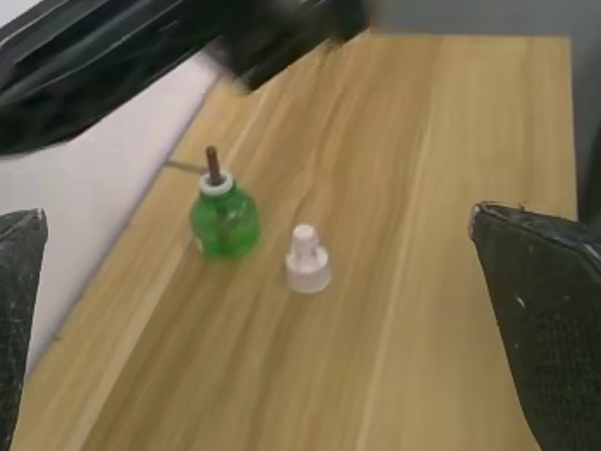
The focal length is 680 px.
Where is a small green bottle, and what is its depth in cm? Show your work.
Location: (226, 214)
Edge pixels: (195, 202), (254, 202)
Size in pixels = 254 - 195 = 59 px
True size ≈ 3.9 cm
Distance from the camera = focal length · true size / size in pixels = 680 · 3.9 / 59 = 44.9 cm
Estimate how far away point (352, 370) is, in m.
0.37
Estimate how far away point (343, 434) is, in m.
0.34
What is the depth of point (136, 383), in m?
0.39
